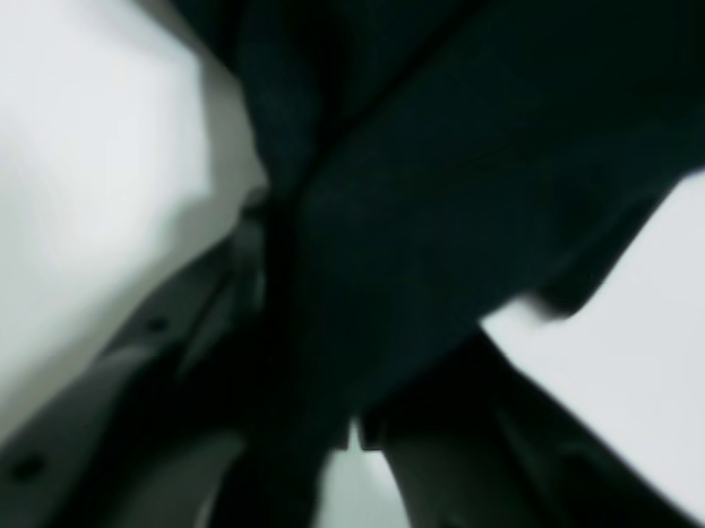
> Find the distance between the point at (51, 258) and the point at (110, 91). Give it in millimetres. Roughly is fine.
About 36 millimetres.
> Range to the point at (41, 173) (millimetres)? Roughly is fine.
About 122 millimetres.
> How far back from the lens is the point at (45, 191) (millimetres)? Roughly is fine.
Its depth is about 122 millimetres.
> Range to the point at (92, 266) (millimetres)? Roughly is fine.
Somewhere near 122 millimetres.
> Can you tell if the point at (110, 91) is more than 50 millimetres away from the camera? Yes or no?
yes
